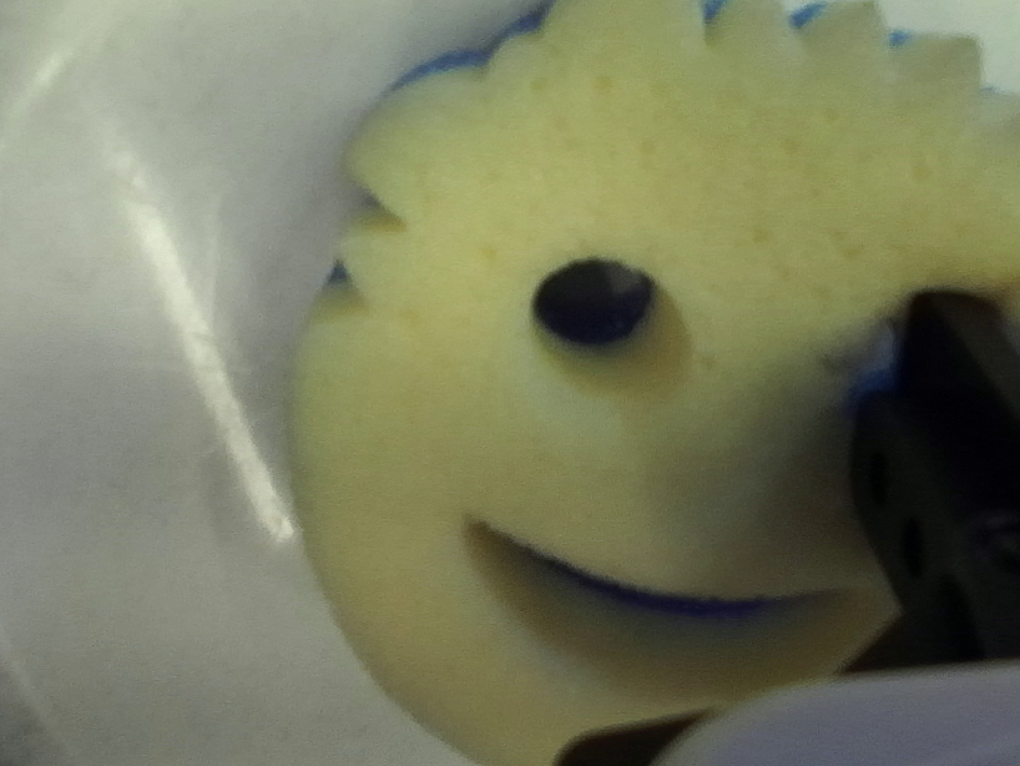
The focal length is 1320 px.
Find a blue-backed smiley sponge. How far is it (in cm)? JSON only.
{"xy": [681, 184], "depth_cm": 14.4}
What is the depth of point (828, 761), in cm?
7.3
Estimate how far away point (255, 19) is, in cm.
17.4
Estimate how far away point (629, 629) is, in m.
0.171
